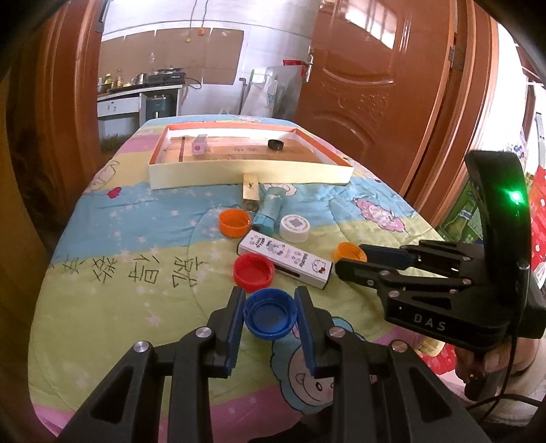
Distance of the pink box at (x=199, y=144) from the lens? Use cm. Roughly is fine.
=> 29 centimetres
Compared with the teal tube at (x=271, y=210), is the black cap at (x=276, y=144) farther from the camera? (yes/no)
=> yes
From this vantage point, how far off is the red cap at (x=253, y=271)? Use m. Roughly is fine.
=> 0.16 metres
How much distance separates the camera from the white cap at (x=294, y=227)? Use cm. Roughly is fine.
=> 19 centimetres
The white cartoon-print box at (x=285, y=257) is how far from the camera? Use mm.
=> 166 millimetres
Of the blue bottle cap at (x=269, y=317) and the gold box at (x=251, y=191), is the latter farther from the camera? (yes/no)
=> yes
